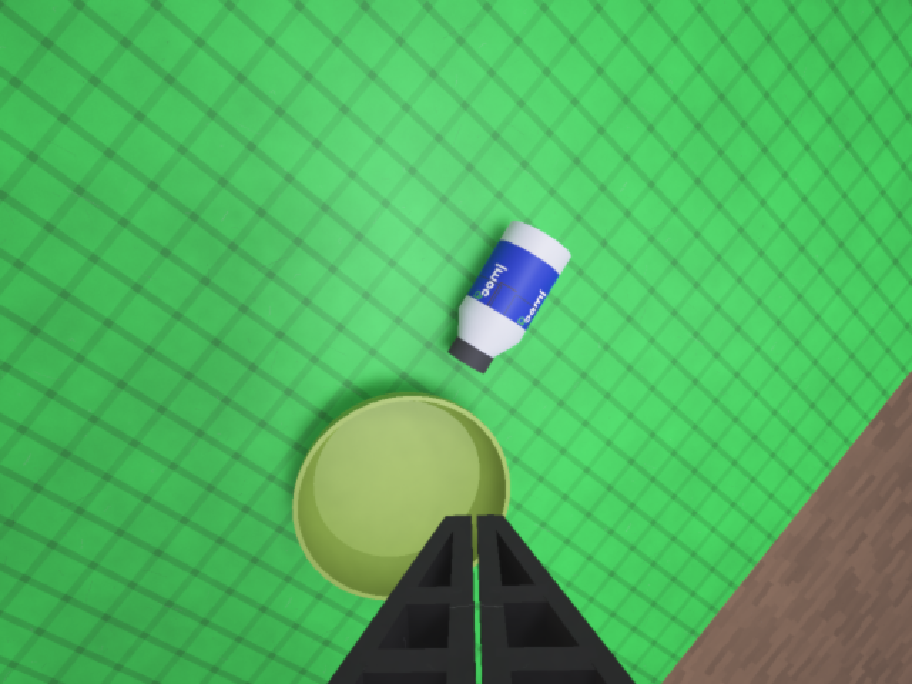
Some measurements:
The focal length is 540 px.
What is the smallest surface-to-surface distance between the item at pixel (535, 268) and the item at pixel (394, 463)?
2.6 cm
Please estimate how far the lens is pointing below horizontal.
73 deg
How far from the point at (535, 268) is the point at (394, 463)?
17.1 cm
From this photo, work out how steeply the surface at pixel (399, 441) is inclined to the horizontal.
0 deg
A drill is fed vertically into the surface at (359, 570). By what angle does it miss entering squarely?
72 deg
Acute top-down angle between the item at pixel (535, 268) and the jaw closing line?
56 deg
